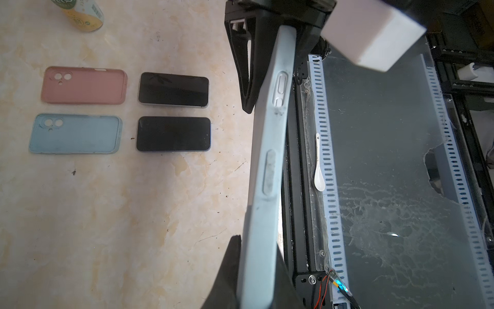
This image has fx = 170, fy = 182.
- Tell me the distance between the pale-blue phone case at (267, 165) and the table at (134, 214). I need it in millimetres. Leave out the unit.
= 361
- What's the biggest dimension of the bare phone at (173, 89)? I need it in millimetres. Leave out the unit.
= 147
- Compare the depth of the pale-blue phone case at (267, 165) and the table at (134, 214); which is closer to the camera?
= pale-blue phone case
- I need the width of the bare phone at (173, 89). I need it in millimetres. Leave out the unit.
= 68
- Compute the depth of the bare phone at (173, 89) in camera coordinates. I need it in millimetres. Leave out the unit.
= 387
